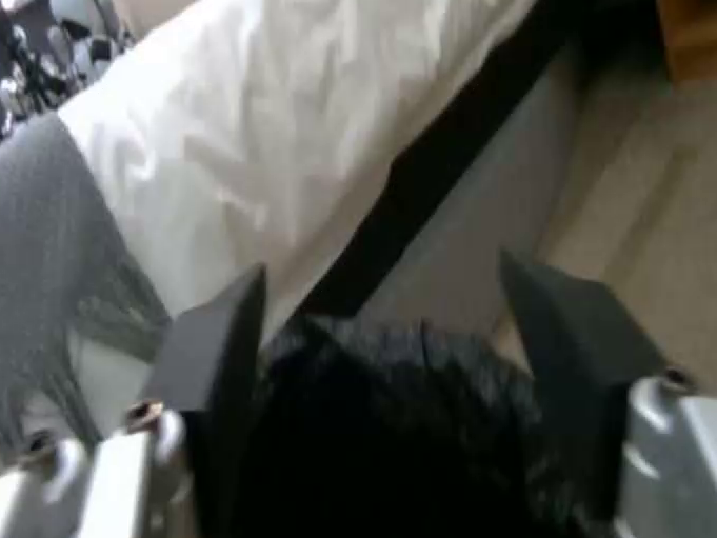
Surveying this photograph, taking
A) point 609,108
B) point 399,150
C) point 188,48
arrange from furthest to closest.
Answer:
point 609,108 > point 399,150 > point 188,48

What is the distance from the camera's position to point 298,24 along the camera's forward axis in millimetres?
612

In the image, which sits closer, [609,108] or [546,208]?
[546,208]

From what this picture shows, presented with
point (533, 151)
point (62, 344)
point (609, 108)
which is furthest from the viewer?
point (609, 108)

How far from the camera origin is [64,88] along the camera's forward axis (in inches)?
102.03

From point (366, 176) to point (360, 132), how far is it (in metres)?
0.046

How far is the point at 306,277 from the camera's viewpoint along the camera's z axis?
636mm

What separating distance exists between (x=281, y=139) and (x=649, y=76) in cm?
96.4

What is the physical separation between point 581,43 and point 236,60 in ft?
3.331

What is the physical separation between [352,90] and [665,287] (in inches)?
19.78

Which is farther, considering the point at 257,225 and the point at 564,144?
the point at 564,144

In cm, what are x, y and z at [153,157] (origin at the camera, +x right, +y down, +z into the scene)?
(-20.6, -8.4, 51.3)

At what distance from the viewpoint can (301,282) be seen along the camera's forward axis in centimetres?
63.1

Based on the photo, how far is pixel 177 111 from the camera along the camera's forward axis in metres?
0.532

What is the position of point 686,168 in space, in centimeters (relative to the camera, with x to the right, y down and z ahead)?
(56.9, -13.1, 90.3)

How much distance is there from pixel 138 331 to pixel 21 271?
0.108 metres

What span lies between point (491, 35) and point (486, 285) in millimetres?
300

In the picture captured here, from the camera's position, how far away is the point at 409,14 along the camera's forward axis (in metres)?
0.687

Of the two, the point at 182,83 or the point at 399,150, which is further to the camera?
the point at 399,150

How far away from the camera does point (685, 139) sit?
95.5 cm

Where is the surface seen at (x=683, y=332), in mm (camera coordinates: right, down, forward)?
(427, 62, 693)

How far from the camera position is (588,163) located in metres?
1.064

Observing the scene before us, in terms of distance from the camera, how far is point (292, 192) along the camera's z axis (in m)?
0.593
